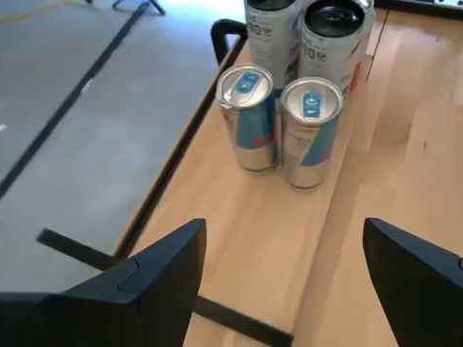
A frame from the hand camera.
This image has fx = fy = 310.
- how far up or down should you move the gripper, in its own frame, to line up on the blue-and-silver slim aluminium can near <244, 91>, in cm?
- up by 3.2 centimeters
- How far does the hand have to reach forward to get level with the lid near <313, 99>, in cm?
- 18.0 centimeters
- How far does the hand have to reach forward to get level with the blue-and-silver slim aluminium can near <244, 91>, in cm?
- 19.6 centimeters
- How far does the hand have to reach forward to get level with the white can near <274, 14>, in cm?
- 24.0 centimeters
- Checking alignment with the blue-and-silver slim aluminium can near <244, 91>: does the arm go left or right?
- left
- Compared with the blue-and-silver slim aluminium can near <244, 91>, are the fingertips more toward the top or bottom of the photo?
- bottom
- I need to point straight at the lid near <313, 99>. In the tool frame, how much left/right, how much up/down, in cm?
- right by 4.1 centimeters; up by 2.6 centimeters
